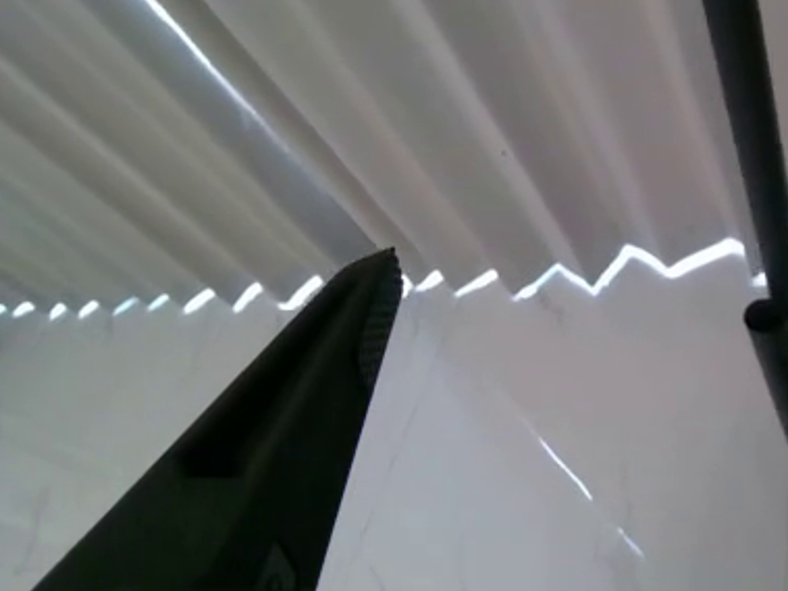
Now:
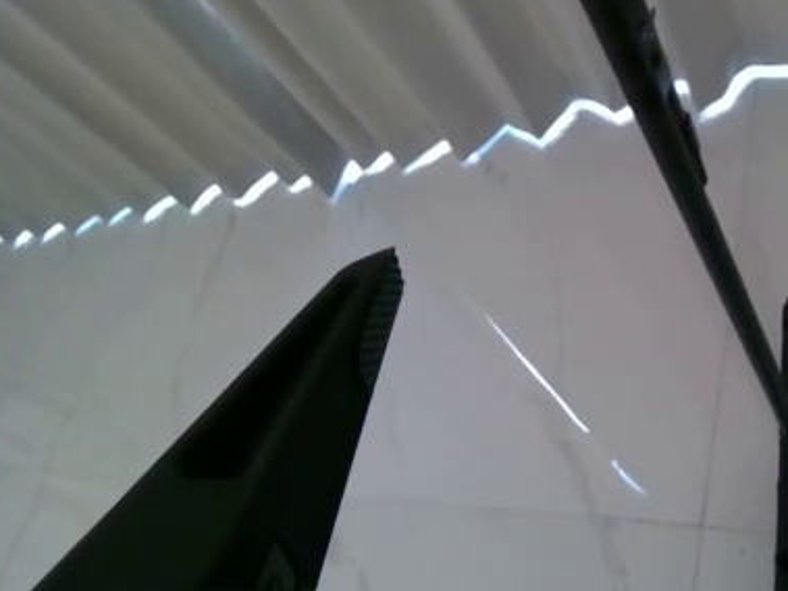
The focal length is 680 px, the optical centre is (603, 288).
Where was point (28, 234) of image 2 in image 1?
[62, 307]
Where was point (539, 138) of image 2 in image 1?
[591, 284]
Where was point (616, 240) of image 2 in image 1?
[677, 399]
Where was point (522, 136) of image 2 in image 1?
[574, 279]
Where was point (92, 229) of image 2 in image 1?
[129, 312]
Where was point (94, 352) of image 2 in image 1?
[137, 453]
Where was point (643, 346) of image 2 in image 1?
[709, 517]
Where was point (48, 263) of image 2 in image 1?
[80, 339]
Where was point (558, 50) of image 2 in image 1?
[620, 203]
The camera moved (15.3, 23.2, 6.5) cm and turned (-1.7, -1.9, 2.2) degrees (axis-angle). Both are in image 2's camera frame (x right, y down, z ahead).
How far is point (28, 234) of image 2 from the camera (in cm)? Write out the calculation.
Same point in image 1: (62, 307)
Lens distortion: too large to triangulate
Depth ≈ 203.0 cm
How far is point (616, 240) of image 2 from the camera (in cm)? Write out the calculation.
Same point in image 1: (677, 399)
Lens distortion: small
With the camera's turn undone = (677, 399) rotated by (1.7, 1.9, -2.2) degrees = (703, 375)
Shift in y = 375 - 240 = 135 px
Pixels from centre = 375 - 288 = 87 px
Depth = (focal length * move down - pixels from centre * move ahead) / shift = (680 * 23.2 - 87 * 6.5) / 135 = (15776 - 565.5) / 135 = 15210.5 / 135 = 112.7 cm
